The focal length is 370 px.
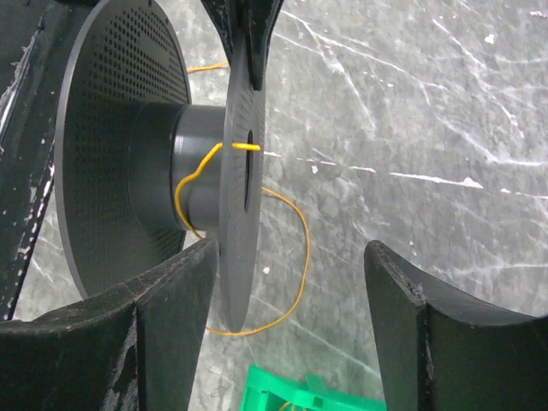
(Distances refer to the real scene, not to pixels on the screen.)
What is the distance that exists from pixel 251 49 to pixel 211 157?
0.207 feet

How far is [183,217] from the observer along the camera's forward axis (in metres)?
0.22

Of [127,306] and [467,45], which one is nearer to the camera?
[127,306]

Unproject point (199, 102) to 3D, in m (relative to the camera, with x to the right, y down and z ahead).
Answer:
(-0.078, -0.110, 0.401)

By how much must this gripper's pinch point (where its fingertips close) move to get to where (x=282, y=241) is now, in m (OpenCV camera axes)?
(0.002, 0.017, 0.218)

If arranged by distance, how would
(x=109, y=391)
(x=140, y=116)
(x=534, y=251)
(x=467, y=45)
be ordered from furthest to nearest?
(x=467, y=45), (x=534, y=251), (x=140, y=116), (x=109, y=391)

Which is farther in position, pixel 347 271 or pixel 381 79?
pixel 381 79

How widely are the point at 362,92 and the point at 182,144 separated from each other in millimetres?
253

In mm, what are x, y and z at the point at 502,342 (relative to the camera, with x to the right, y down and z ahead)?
(29, 18, 45)

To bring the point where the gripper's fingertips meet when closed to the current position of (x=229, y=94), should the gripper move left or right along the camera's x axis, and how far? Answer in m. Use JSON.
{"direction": "left", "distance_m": 0.027}

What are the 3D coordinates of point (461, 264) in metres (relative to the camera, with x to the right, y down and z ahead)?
(0.186, 0.058, 0.355)

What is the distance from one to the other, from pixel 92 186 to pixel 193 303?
10.1 centimetres

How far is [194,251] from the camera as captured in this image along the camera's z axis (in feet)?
0.43

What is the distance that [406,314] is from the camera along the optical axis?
0.288 ft

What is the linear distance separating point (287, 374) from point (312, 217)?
0.486 feet

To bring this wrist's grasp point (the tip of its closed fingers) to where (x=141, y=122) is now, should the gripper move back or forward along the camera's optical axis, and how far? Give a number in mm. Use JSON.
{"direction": "forward", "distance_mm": 69}

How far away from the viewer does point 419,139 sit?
384mm

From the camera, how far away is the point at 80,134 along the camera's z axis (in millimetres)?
178

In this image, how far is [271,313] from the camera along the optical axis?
1.156 ft

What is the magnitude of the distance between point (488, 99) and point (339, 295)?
271mm

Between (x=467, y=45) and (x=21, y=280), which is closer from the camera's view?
(x=21, y=280)

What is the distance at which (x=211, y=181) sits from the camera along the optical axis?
0.21 meters

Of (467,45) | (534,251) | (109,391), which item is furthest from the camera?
(467,45)

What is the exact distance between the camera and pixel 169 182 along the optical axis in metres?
0.21

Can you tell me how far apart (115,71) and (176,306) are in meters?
0.14

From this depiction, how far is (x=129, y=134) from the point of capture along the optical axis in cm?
21.6

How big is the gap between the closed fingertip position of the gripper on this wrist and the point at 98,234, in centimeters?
10.5
